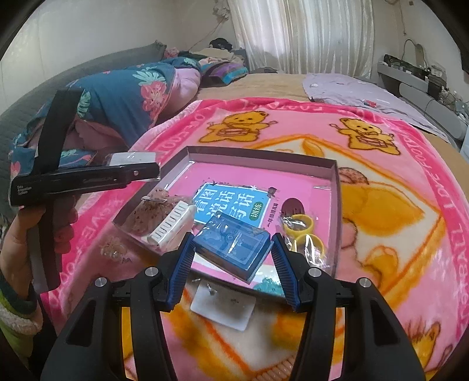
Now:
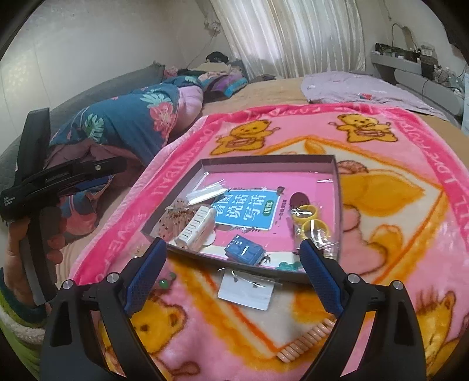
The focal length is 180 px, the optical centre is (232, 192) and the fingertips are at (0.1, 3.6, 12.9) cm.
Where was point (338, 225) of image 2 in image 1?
[334, 241]
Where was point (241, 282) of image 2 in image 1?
[218, 297]
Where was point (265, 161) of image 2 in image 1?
[257, 156]
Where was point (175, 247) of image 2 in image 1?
[148, 246]
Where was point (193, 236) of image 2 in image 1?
[168, 236]
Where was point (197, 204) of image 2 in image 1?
[177, 196]
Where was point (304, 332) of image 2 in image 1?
[283, 359]
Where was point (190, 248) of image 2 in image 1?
[163, 249]
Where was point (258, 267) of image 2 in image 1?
[239, 285]
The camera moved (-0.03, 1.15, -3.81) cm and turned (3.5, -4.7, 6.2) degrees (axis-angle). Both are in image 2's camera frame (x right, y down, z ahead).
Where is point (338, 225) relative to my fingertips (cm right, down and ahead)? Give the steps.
Same point in image 1: (334, 241)
Lens distortion: large, but it mostly cancels out here
Corrected for the turn = (334, 241) rotated by (-3.5, 4.7, -6.2) degrees = (362, 243)
Parallax in x = 362 - 338 = 24 px
Pixels from centre = 362 - 232 = 130 px
Depth = (focal length * move right - pixels from centre * move ahead) / parallax = (180 * (-0.03) - 130 * (-3.81)) / 24 = (-5.4 - (-495.3)) / 24 = 489.9 / 24 = 20.4 cm
Right of the camera ≈ 13.9 cm
Down from the camera ≈ 4.3 cm
From the fingertips = (right, down, depth) - fingertips = (13.9, 4.3, 20.4) - (0.1, 3.6, 12.9) = (13.8, 0.7, 7.5) cm
Is that point where the fingertips would close? no
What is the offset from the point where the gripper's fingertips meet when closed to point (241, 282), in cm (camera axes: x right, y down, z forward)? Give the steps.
Same point in image 1: (218, 297)
Lens distortion: too large to triangulate
Depth by eye ≈ 19.7 cm
Right of the camera ≈ 1.1 cm
Down from the camera ≈ 10.8 cm
From the fingertips = (right, down, depth) - fingertips = (1.1, 10.8, 19.7) - (0.1, 3.6, 12.9) = (1.0, 7.2, 6.8) cm
Is that point where the fingertips would close? no
